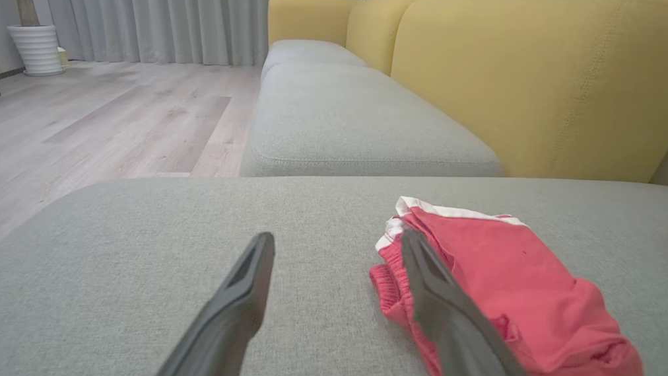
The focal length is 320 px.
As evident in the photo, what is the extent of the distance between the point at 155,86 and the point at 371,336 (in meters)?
2.78

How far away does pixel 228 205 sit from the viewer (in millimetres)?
379

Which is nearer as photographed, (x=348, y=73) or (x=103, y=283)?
(x=103, y=283)

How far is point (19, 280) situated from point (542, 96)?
0.85 m

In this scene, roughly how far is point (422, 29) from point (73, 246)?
1.30 meters

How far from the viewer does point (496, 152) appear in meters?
0.79

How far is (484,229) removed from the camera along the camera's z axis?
265 millimetres

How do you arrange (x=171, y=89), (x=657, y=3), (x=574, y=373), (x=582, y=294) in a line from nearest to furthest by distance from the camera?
(x=574, y=373)
(x=582, y=294)
(x=657, y=3)
(x=171, y=89)

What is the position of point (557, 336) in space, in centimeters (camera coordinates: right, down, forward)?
(13.1, 8.6, 17.8)

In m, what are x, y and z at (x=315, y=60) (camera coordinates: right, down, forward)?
(-0.089, -0.623, 1.629)

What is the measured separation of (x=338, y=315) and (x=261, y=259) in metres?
0.17

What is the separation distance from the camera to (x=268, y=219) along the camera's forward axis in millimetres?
352

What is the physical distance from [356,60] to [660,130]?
1.45 meters

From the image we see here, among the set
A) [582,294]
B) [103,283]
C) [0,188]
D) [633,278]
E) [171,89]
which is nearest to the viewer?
[582,294]

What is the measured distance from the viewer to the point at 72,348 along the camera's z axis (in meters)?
0.21

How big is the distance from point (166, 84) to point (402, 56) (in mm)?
2002

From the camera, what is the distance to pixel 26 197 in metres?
1.03

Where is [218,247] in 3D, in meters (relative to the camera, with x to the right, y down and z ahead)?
(-0.110, 0.057, 0.304)

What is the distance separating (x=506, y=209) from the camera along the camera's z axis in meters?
0.39

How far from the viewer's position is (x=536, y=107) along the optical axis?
67.3 cm

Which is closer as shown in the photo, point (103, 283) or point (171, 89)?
point (103, 283)

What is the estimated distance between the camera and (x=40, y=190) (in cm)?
108.3

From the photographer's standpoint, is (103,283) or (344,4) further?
(344,4)
